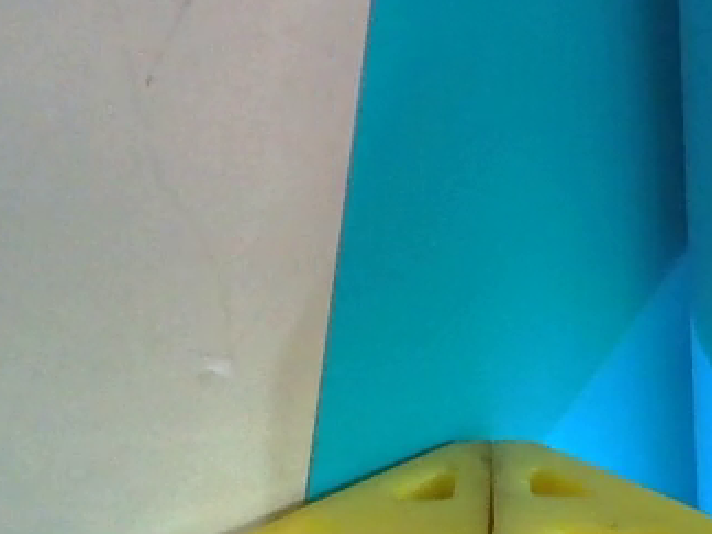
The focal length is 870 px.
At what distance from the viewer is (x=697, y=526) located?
0.07 metres

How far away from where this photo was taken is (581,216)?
0.09 m

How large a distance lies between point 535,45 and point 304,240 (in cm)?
2.9

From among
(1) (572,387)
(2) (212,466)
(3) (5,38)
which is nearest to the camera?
(3) (5,38)

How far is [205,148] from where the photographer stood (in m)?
0.07

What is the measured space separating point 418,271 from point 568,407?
31 millimetres

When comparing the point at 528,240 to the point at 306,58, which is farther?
the point at 528,240

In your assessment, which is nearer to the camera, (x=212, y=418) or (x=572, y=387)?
(x=212, y=418)

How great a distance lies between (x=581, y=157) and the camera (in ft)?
0.29

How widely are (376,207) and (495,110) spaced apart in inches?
0.60

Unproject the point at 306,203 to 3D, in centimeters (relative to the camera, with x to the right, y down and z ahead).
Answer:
(-0.4, -0.5, 7.2)

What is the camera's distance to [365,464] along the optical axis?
85 mm

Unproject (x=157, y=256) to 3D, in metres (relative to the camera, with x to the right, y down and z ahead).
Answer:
(-0.014, -0.001, 0.066)

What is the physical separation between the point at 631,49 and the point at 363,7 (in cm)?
3.6

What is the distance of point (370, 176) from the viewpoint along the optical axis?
0.07 m

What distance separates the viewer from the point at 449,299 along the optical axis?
0.08 m

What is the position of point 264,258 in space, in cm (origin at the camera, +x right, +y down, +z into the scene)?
(-0.7, -0.1, 7.2)

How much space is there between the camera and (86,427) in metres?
0.07

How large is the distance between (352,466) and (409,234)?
0.075ft

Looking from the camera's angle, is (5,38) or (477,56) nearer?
(5,38)

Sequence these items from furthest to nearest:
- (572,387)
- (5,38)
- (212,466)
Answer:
(572,387), (212,466), (5,38)

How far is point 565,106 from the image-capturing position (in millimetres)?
86

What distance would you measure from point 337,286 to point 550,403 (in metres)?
0.03
